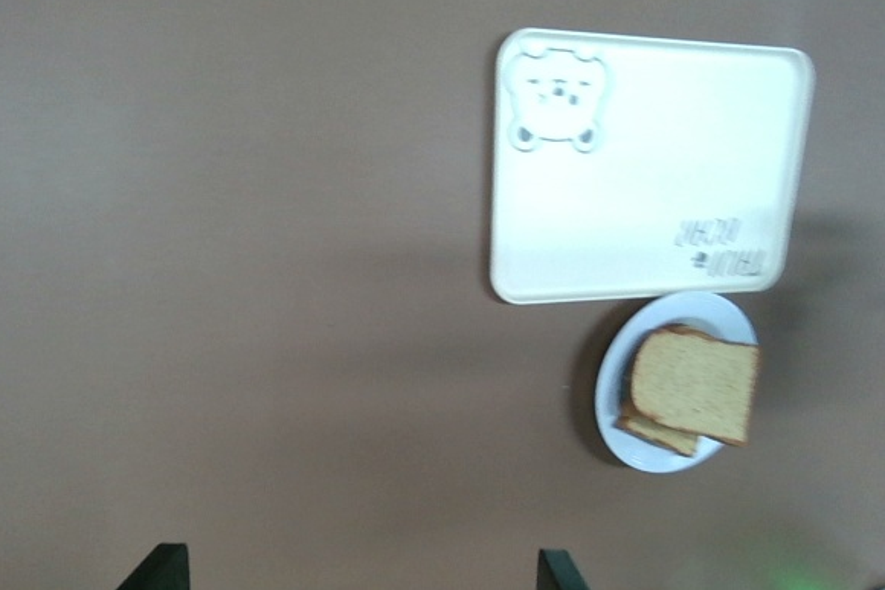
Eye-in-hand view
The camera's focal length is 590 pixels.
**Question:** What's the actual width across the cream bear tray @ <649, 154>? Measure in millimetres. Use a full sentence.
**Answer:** From the image, the width of the cream bear tray @ <649, 154> is estimated at 265 mm.

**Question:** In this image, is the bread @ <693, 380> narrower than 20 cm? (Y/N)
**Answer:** Y

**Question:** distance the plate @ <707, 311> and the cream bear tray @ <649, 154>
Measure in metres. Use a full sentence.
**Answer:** The actual distance between the plate @ <707, 311> and the cream bear tray @ <649, 154> is close to 0.190 m.

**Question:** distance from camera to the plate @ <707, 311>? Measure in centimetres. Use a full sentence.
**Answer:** The z-distance from the camera to the plate @ <707, 311> is 67.2 cm.

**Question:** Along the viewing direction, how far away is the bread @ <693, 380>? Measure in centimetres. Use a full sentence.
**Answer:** Looking through the camera, the bread @ <693, 380> is about 64.3 cm away.

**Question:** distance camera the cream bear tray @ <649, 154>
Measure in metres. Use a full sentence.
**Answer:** Along the camera's viewing axis, the cream bear tray @ <649, 154> is 0.635 m out.

